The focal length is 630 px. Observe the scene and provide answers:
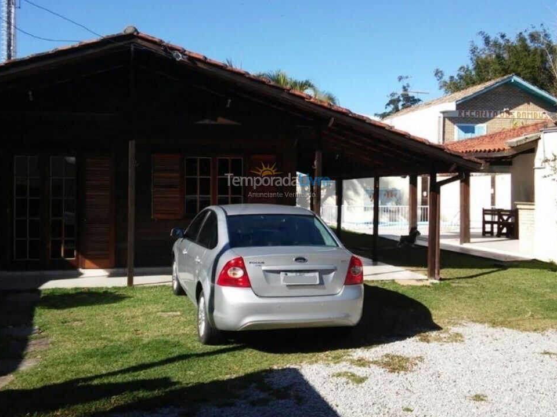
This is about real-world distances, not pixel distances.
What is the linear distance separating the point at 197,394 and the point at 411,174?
8.36 m

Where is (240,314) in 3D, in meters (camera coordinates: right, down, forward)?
(-0.38, 1.06, 6.30)

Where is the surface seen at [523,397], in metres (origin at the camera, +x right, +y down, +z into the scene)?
(2.04, 1.58, 5.27)

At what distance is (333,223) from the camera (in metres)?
27.9

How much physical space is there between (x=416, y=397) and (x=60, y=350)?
3717mm

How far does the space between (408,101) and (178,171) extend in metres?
57.1

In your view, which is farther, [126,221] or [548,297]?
[126,221]

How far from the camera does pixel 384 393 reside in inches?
209

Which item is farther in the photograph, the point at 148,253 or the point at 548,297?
the point at 148,253

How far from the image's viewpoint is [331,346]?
694 centimetres

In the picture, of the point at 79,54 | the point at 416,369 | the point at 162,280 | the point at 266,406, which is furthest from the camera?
the point at 162,280

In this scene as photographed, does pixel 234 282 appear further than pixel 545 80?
No

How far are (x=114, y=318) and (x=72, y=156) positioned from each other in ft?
16.7

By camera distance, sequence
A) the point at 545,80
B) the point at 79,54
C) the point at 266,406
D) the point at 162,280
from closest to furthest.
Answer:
the point at 266,406
the point at 79,54
the point at 162,280
the point at 545,80

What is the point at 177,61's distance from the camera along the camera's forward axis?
9967 mm

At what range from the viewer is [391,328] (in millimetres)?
7823

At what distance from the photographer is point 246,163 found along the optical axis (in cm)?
1295

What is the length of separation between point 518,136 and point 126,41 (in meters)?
12.1

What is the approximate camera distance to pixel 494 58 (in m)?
47.3

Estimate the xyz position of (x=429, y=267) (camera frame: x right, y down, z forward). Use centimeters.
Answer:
(279, 110, 1172)

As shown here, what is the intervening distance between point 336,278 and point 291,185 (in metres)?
6.50

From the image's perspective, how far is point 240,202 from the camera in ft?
42.1

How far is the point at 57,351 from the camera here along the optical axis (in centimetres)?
659
